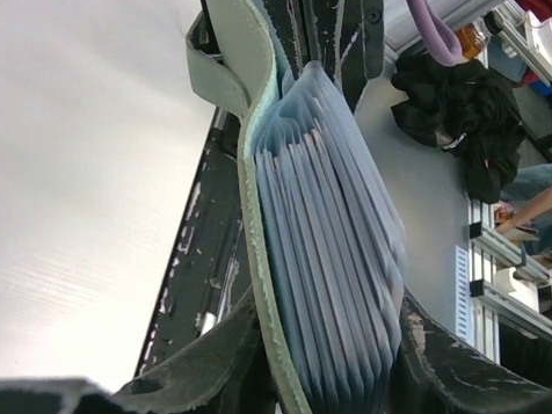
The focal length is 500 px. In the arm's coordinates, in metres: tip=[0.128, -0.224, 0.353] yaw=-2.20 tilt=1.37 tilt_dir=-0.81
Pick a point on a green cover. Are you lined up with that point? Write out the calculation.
Green cover: pixel (247, 172)
Spot straight below the gripper: (45, 383)
Gap right in the picture ≈ -0.047 m (measured in the arm's xy plane; from this camera angle, the point appears right of the landing spot)
Gap up in the picture ≈ 0.007 m
Picture right, in the arm's axes = (cos(yaw), sin(yaw)) = (cos(-2.20), sin(-2.20)) = (-0.589, -0.808)
Picture up, in the arm's axes = (-sin(yaw), cos(yaw)) = (0.808, -0.589)
Move = gap right × picture right + gap up × picture up = -0.047 × (-0.589, -0.808) + 0.007 × (0.808, -0.589) = (0.033, 0.034) m
Goal = tip + move = (0.128, -0.224) + (0.033, 0.034) = (0.161, -0.190) m
Length of the move = √(0.033² + 0.034²) = 0.047 m
Lined up (within 0.02 m)? 0.047 ≥ 0.02, so no
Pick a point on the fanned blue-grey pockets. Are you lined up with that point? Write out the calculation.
Fanned blue-grey pockets: pixel (331, 241)
Spot straight below the gripper: (45, 383)
Gap right in the picture ≈ -0.036 m (measured in the arm's xy plane; from this camera angle, the point appears right of the landing spot)
Gap up in the picture ≈ -0.009 m (measured in the arm's xy plane; from this camera angle, the point appears above the landing spot)
Picture right, in the arm's axes = (cos(yaw), sin(yaw)) = (cos(-2.20), sin(-2.20)) = (-0.589, -0.808)
Picture up, in the arm's axes = (-sin(yaw), cos(yaw)) = (0.808, -0.589)
Move = gap right × picture right + gap up × picture up = -0.036 × (-0.589, -0.808) + (-0.009) × (0.808, -0.589) = (0.014, 0.034) m
Goal = tip + move = (0.128, -0.224) + (0.014, 0.034) = (0.142, -0.190) m
Length of the move = √(0.014² + 0.034²) = 0.037 m
Lined up (within 0.02 m)? 0.037 ≥ 0.02, so no
